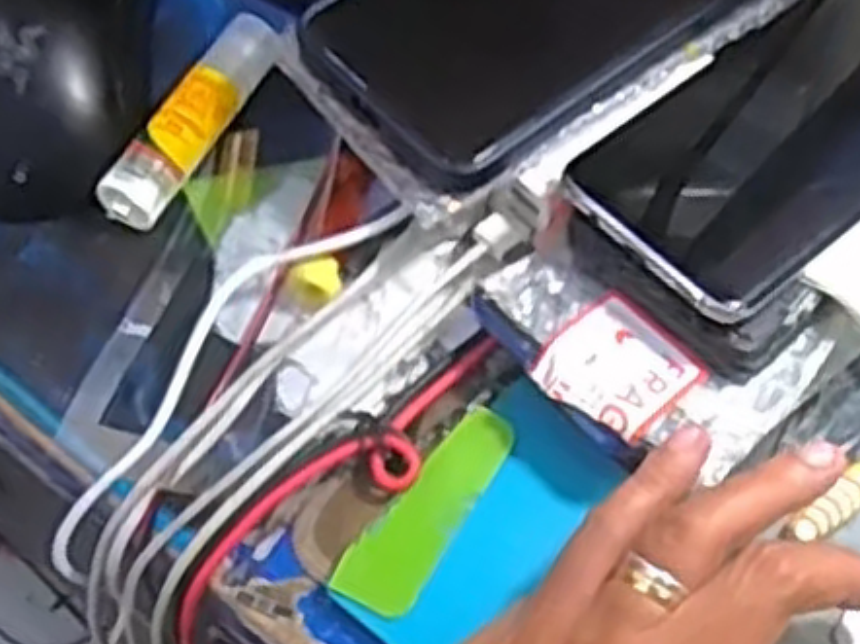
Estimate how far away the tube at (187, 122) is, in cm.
43.0
